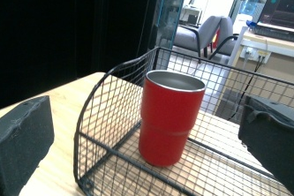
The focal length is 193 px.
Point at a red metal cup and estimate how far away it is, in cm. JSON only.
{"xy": [170, 116], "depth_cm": 24.8}
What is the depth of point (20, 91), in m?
1.163
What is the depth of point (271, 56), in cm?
127.6
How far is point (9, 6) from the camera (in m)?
0.937
